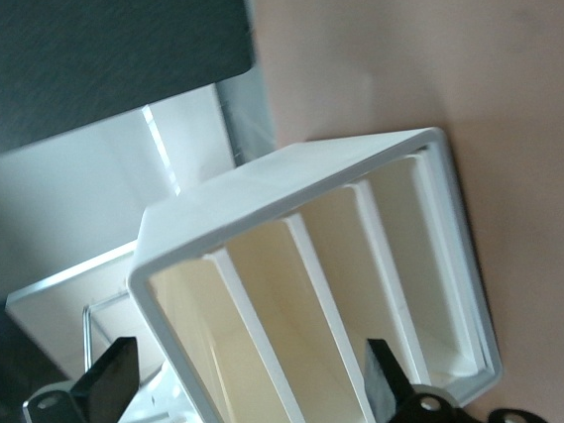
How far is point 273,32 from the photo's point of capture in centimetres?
60.3

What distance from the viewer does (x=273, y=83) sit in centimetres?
69.0

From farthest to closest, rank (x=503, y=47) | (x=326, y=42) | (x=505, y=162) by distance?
1. (x=326, y=42)
2. (x=505, y=162)
3. (x=503, y=47)

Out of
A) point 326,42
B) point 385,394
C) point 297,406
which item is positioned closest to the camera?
point 385,394

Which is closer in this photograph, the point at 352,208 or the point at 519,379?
the point at 352,208

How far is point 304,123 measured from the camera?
0.63 m

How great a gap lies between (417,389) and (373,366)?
0.02 meters

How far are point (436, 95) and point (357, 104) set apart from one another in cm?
13.5

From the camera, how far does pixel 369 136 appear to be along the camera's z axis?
42.6 cm

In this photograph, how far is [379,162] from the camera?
1.065 feet

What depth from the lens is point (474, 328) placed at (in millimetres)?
394

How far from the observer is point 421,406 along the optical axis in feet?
0.34

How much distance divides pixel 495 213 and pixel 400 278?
107 millimetres

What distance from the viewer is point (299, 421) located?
1.133ft

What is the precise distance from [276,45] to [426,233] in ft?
1.31

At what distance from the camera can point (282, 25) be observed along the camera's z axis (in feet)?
1.85

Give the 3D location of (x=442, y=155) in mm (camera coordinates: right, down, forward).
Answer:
(142, -50, 342)

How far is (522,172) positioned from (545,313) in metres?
0.13

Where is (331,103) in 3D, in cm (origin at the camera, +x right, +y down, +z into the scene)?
(6.7, -14.6, 51.9)

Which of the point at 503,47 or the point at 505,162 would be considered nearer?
the point at 503,47

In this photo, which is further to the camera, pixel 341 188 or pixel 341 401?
pixel 341 401

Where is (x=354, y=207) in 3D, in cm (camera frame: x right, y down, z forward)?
(6.4, -0.4, 34.3)

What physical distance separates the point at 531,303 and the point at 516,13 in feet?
0.76
